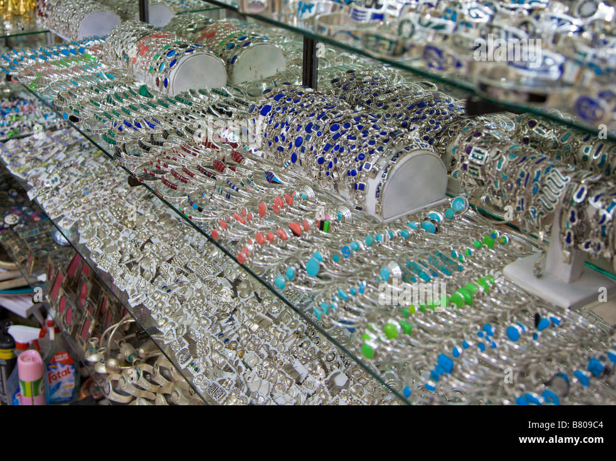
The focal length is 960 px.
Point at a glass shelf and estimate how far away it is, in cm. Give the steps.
Pixel: (236, 261)
Edge pixels: (24, 86), (409, 401)
Apparent span = sqrt((409 - 24)^2 + (401 - 86)^2) = 497 px
Actual span: about 95.3 cm
Depth = focal length * actual span / apparent span = 960 * 95.3 / 497 = 184.1 cm
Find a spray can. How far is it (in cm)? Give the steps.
Pixel: (4, 359)
Edge pixels: (3, 404), (5, 322)
Apparent span = sqrt((5 - 3)^2 + (404 - 322)^2) = 82 px
Actual span: about 24.0 cm
Depth = focal length * actual span / apparent span = 960 * 24.0 / 82 = 281.0 cm
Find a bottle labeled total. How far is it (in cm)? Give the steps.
Pixel: (58, 368)
Edge pixels: (51, 319), (64, 403)
Apparent span = sqrt((64 - 51)^2 + (403 - 319)^2) = 85 px
Actual span: about 24.6 cm
Depth = focal length * actual span / apparent span = 960 * 24.6 / 85 = 277.8 cm
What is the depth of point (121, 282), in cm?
244.4
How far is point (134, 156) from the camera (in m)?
2.27
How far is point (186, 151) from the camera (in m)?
2.24
